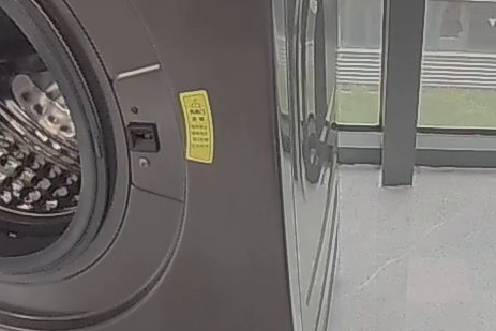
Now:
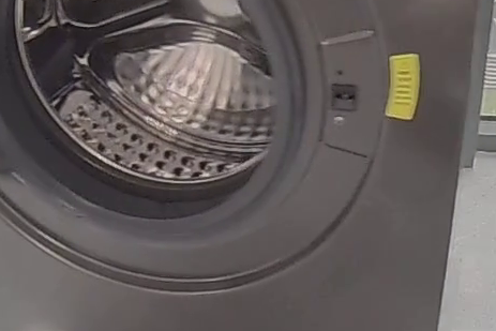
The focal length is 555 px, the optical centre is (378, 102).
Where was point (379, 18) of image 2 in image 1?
[160, 51]
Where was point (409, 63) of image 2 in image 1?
[199, 101]
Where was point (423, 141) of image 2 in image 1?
[233, 186]
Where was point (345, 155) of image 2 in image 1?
[158, 199]
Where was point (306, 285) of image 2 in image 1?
[148, 330]
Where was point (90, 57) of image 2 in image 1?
out of view
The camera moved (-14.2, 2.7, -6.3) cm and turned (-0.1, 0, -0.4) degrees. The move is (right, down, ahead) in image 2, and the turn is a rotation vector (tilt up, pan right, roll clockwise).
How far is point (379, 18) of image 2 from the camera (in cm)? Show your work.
In image 1: (160, 51)
Lens distortion: too large to triangulate
Estimated depth: about 41.2 cm
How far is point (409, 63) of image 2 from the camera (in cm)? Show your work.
In image 1: (199, 101)
Lens distortion: too large to triangulate
Estimated depth: about 42.5 cm
